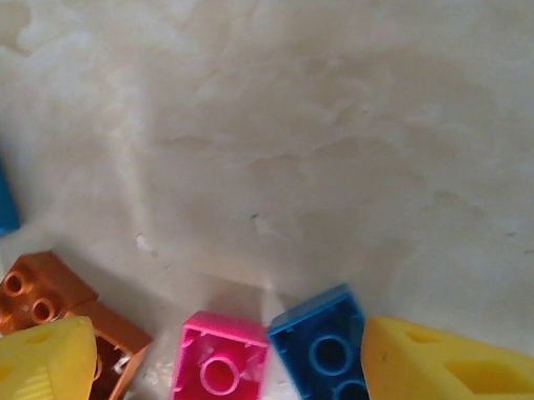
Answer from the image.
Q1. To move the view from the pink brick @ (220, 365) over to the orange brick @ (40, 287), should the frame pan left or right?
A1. left

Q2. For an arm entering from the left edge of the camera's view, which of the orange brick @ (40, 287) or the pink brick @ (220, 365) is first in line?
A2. the orange brick

